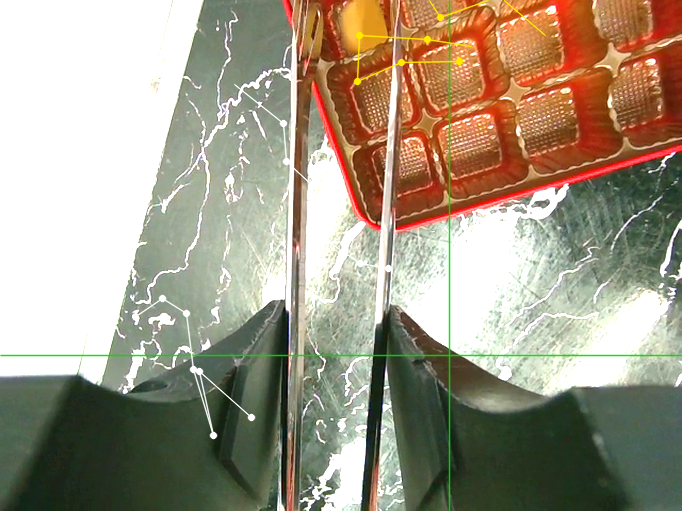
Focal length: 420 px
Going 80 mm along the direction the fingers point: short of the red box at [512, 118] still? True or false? true
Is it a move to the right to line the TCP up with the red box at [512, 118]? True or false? true
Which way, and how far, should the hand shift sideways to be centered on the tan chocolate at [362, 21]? Estimate: 11 mm right.
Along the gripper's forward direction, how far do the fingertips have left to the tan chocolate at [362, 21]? 148 mm from the fingertips.
